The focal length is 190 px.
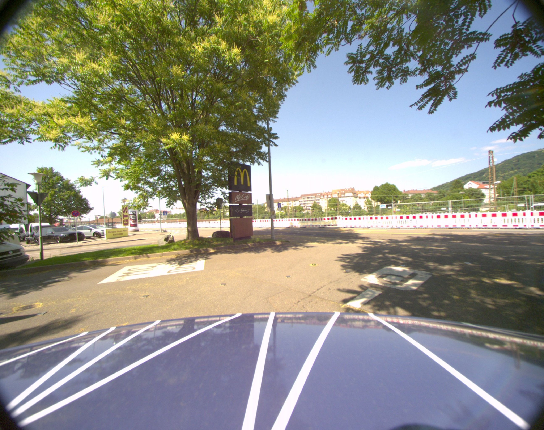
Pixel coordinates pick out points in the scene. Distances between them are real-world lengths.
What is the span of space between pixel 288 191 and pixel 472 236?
58.8m

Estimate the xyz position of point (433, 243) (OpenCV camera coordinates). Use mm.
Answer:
(7945, 1318, 9475)

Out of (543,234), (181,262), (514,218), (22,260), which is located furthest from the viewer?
(514,218)

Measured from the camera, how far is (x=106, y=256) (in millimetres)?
8449

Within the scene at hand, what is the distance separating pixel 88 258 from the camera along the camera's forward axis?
8.59 meters

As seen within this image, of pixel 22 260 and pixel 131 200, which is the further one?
pixel 131 200

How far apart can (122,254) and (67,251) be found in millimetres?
10839

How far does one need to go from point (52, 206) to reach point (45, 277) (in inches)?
2752

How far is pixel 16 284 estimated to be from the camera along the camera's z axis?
5274mm

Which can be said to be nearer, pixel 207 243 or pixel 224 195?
pixel 207 243

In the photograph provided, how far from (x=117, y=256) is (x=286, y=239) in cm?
874

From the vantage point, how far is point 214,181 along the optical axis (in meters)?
10.5

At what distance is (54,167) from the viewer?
5231 cm

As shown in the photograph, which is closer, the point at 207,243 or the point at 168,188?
the point at 207,243

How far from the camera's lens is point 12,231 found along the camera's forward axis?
773 cm

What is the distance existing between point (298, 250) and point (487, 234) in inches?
430

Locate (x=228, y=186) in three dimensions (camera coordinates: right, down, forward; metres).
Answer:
(-2.46, -1.65, 10.41)

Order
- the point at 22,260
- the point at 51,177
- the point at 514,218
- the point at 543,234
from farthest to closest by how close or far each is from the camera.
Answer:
1. the point at 51,177
2. the point at 514,218
3. the point at 543,234
4. the point at 22,260

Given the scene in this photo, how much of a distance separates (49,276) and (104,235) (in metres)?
21.3

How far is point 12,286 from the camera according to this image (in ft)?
17.0

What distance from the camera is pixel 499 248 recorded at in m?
7.56

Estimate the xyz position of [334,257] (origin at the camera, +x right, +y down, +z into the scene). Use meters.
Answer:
(2.20, 1.44, 6.89)

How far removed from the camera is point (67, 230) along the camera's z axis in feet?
69.1
